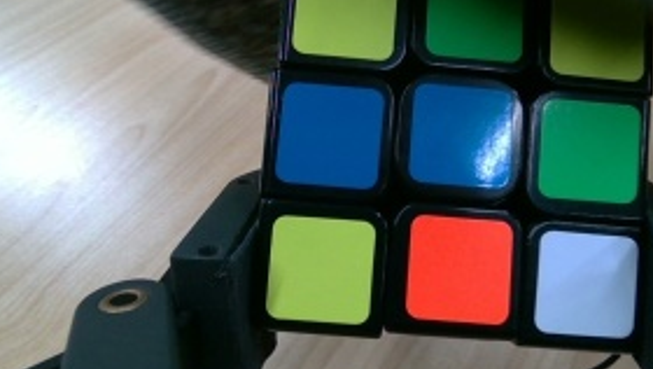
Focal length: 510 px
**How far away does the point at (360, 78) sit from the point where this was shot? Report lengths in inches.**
3.3 in

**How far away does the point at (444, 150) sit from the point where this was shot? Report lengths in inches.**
3.3 in

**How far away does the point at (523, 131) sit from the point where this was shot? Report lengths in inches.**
3.2 in

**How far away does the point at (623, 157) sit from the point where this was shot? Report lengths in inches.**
3.1 in

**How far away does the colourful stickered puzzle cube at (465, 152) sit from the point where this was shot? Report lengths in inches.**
3.2 in

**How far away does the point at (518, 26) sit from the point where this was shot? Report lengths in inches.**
3.2 in

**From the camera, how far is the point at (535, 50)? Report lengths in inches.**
3.2 in

